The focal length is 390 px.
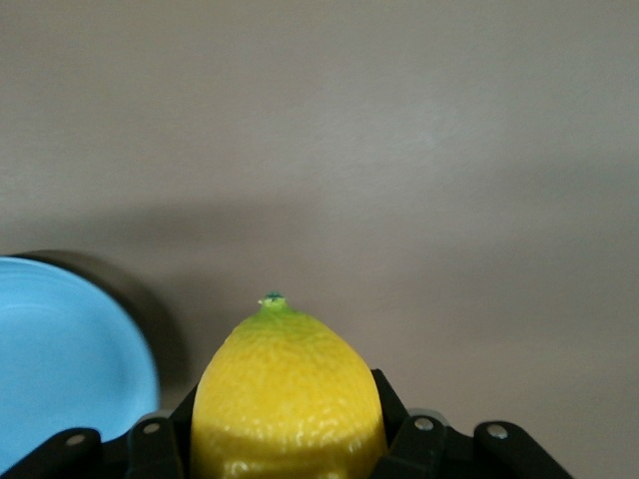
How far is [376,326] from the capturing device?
1.014 ft

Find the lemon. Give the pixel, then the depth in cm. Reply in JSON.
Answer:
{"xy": [287, 400], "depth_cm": 9.9}

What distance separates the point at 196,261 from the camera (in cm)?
28.7

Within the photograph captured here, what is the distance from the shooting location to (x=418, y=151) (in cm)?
29.2

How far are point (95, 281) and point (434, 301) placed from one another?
26.0cm

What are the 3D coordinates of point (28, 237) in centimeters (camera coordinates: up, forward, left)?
(0.3, 27.1, 20.8)

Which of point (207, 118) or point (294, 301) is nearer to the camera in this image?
point (207, 118)

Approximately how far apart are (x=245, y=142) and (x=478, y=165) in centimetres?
17.8

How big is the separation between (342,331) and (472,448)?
202 mm

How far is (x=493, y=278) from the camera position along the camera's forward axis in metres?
0.314

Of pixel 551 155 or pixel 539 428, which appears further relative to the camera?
pixel 539 428

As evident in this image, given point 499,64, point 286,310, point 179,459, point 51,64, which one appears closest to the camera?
point 179,459

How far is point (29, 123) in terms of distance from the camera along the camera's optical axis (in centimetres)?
26.0

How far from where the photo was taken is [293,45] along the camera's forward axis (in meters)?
0.271

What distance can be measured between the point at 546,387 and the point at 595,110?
0.769ft

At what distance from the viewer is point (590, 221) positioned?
1.034ft

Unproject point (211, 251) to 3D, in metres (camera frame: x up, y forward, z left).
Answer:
(-0.008, 0.287, 0.082)

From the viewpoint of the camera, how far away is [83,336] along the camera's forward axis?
0.277 metres
